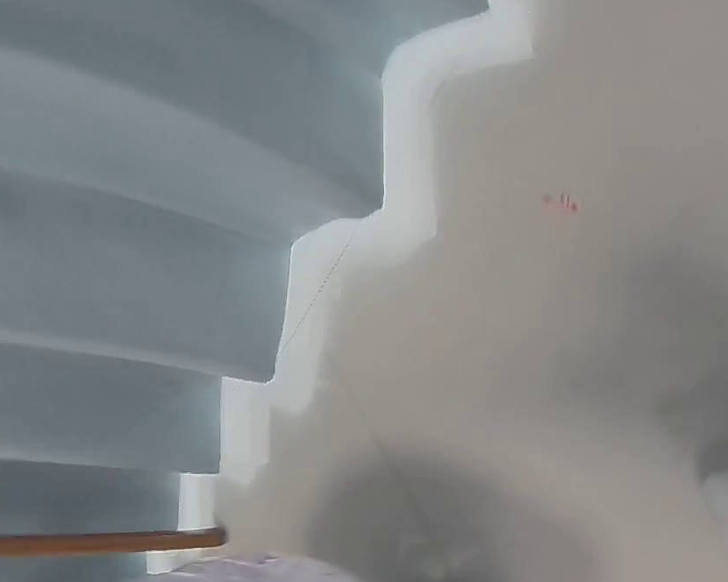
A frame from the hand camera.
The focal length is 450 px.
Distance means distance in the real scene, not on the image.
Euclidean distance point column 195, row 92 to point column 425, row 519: 37.8cm
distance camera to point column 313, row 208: 43.7cm
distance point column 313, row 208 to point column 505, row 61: 21.3cm
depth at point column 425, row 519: 34.2cm
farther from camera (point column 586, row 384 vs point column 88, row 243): point column 88, row 243
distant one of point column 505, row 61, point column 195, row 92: point column 505, row 61
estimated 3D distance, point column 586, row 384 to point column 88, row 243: 40.7cm
